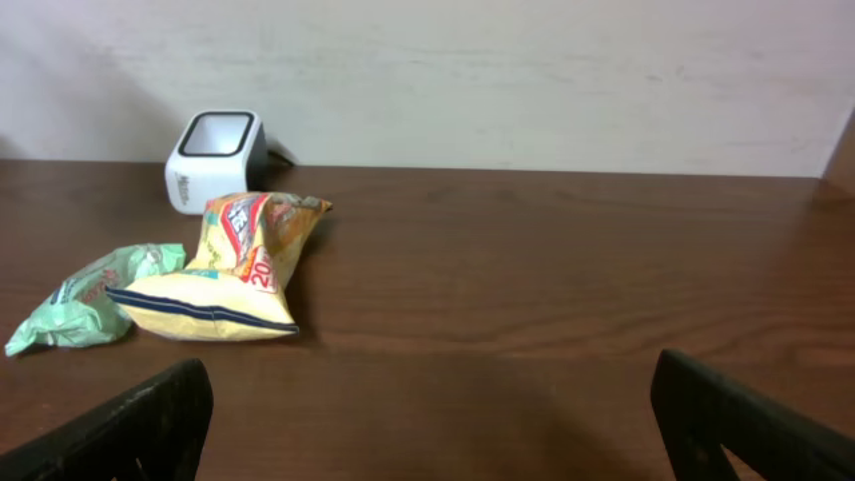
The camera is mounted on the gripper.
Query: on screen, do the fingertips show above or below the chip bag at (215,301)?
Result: below
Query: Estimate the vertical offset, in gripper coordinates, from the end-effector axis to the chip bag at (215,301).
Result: 87 mm down
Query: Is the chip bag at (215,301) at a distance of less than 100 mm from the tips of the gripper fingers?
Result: no
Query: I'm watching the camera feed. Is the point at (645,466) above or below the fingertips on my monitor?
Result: below
